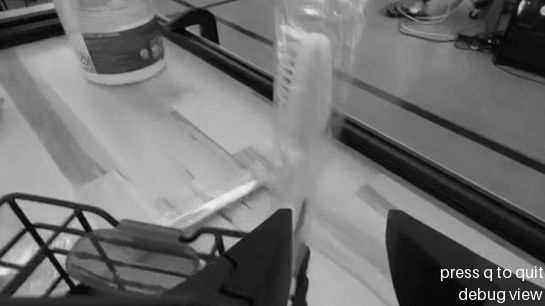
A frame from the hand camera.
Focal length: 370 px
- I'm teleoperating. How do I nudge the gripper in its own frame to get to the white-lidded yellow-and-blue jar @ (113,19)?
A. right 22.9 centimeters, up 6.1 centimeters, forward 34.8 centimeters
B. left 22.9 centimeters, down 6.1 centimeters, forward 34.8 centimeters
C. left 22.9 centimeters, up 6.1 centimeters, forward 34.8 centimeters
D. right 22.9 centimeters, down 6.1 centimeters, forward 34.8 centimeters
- C.
